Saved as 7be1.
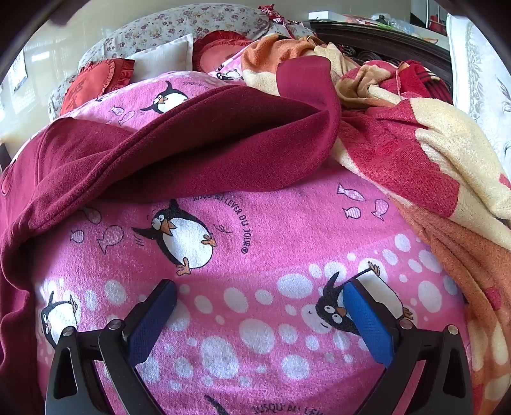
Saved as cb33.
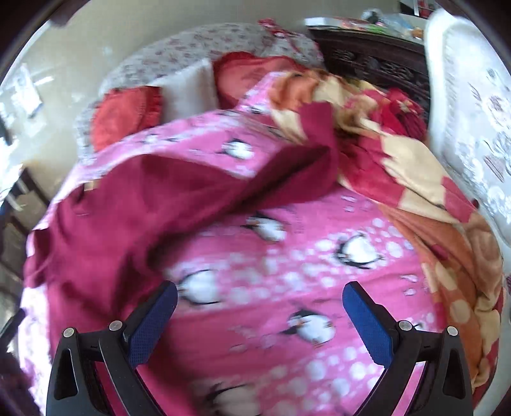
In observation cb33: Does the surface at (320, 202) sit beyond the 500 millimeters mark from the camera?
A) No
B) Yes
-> A) No
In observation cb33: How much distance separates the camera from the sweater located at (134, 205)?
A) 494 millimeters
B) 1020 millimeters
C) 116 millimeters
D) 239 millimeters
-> D) 239 millimeters
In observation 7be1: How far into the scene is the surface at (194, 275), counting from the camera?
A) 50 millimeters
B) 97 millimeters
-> B) 97 millimeters
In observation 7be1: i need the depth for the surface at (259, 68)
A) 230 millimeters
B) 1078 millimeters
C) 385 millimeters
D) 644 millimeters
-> A) 230 millimeters
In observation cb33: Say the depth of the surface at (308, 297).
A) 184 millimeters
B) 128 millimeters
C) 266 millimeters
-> A) 184 millimeters
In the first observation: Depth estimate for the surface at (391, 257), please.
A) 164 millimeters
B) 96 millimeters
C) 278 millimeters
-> B) 96 millimeters
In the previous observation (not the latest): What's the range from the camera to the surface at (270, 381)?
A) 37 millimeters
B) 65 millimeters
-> B) 65 millimeters
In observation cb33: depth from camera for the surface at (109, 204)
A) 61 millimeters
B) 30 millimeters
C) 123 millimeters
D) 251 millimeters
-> D) 251 millimeters
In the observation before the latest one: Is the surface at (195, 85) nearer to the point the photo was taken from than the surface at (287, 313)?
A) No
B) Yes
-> A) No
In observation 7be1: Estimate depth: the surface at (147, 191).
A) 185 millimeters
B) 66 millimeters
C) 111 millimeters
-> C) 111 millimeters
